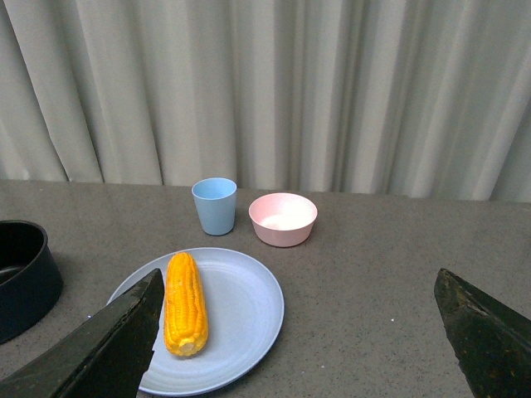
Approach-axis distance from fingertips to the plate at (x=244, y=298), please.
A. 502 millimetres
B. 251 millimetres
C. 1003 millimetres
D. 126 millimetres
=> B
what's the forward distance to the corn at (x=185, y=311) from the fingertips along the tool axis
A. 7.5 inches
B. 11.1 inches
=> A
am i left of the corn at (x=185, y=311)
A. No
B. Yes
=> A
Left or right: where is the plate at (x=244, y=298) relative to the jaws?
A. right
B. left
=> B
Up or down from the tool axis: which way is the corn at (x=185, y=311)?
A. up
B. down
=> B
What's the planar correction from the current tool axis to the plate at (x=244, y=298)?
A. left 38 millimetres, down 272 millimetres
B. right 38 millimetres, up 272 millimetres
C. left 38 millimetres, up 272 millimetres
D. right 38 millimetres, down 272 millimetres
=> A
